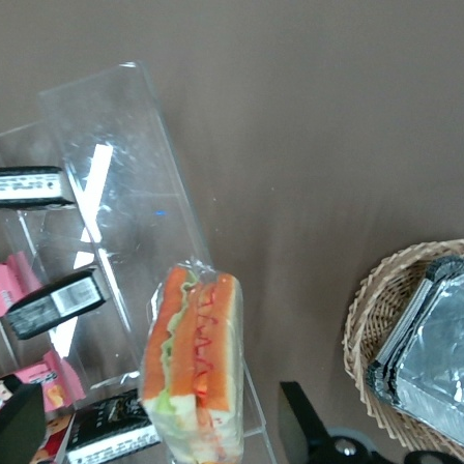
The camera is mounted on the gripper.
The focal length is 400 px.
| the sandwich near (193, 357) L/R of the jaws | right |
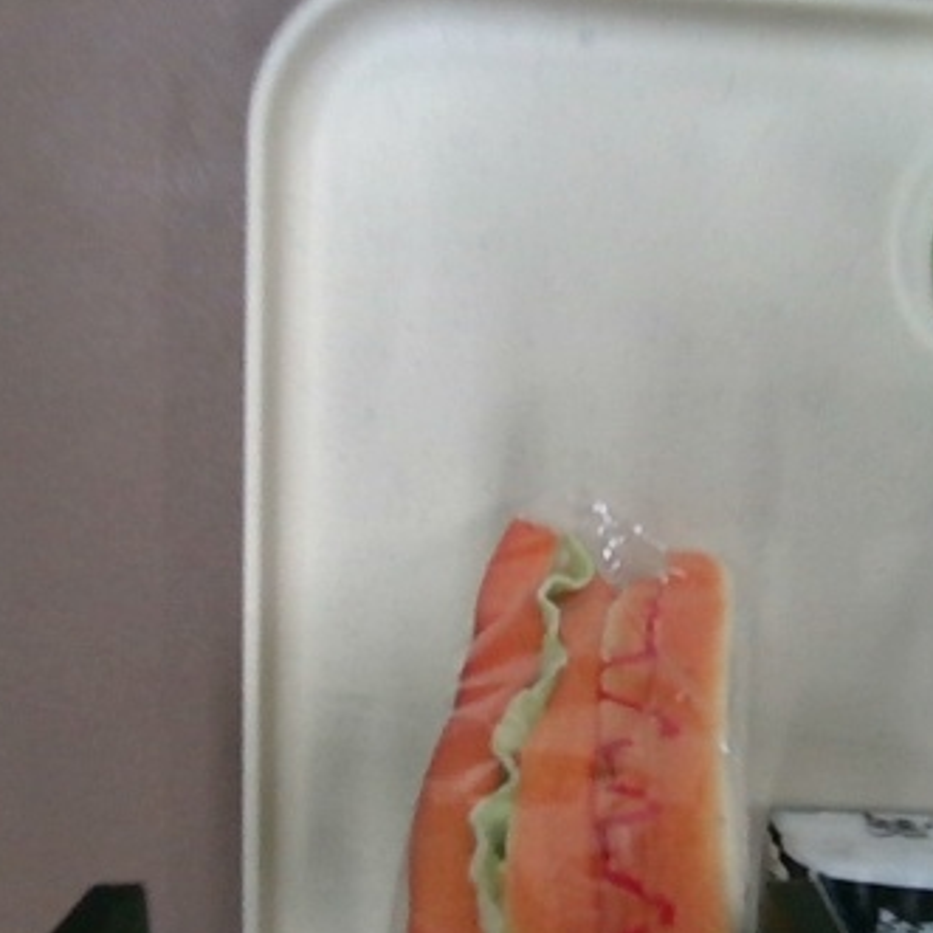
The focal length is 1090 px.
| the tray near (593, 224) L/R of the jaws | right |
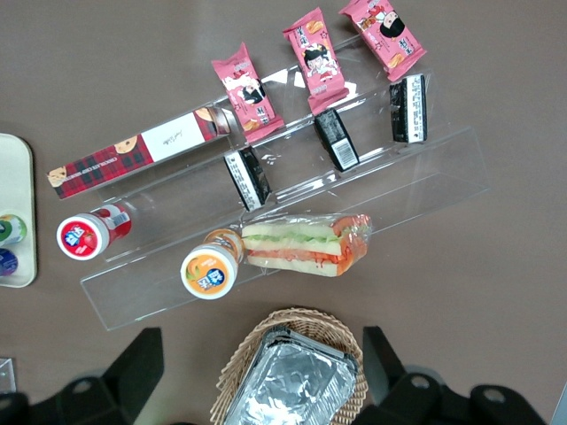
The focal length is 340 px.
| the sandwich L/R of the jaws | right |
